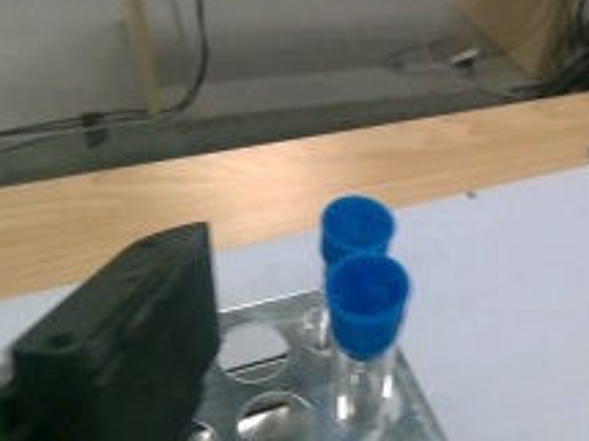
Query: The surface at (80, 135): how much farther than the surface at (17, 264)?
Result: 122.2 cm
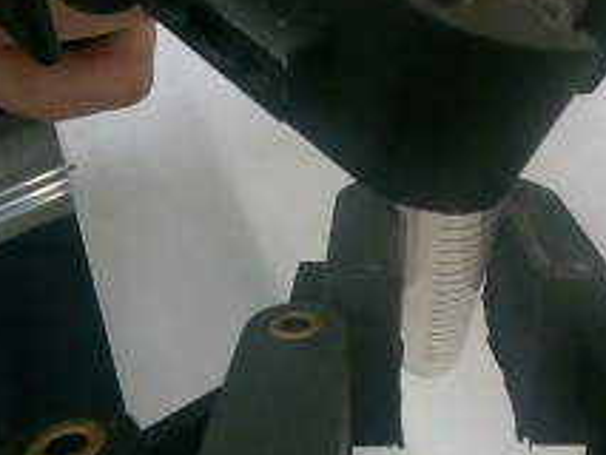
Query: The surface at (200, 103): how much farther than the surface at (101, 83)?
Result: 14.5 cm
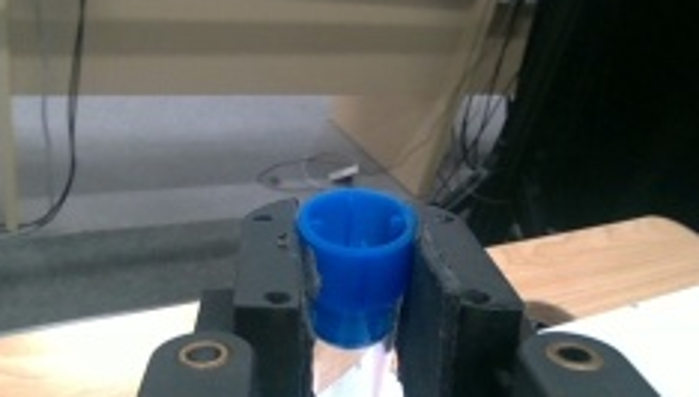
Query: The surface at (138, 129): how much farther than the surface at (285, 365)?
Result: 195.1 cm
